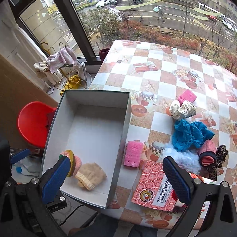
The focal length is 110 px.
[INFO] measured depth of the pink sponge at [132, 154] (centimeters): 30
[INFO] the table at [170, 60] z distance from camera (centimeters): 42
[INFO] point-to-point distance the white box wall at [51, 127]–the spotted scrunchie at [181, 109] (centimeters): 37
